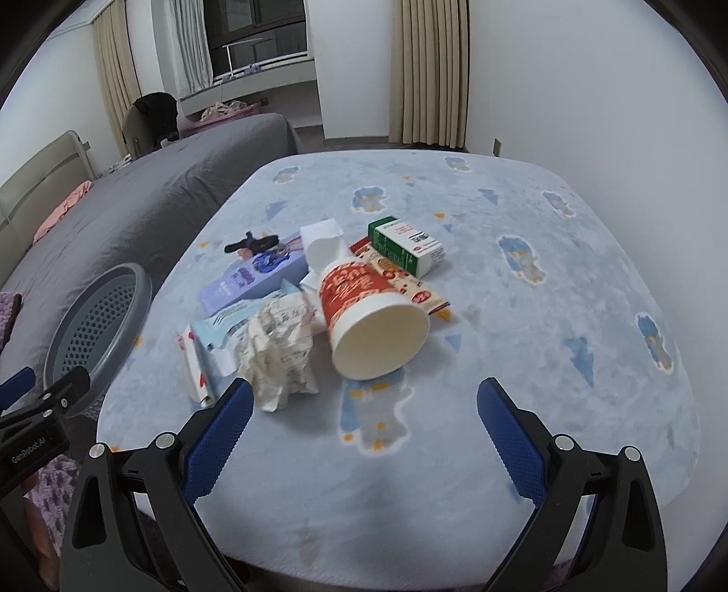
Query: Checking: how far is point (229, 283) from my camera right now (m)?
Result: about 0.25 m
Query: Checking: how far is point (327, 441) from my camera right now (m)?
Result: about 0.18 m
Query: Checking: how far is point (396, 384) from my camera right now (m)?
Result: about 0.21 m
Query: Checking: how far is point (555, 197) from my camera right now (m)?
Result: about 0.40 m
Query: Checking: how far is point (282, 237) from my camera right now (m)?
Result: about 0.35 m
